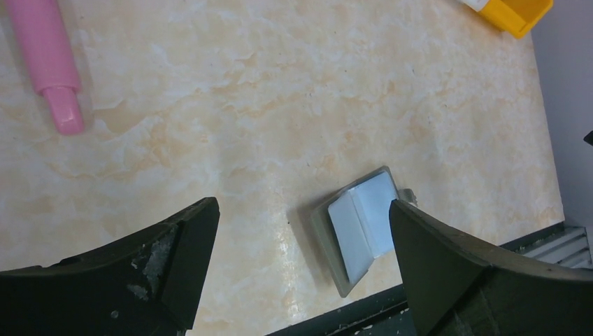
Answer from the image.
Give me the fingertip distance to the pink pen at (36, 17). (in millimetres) 266 mm
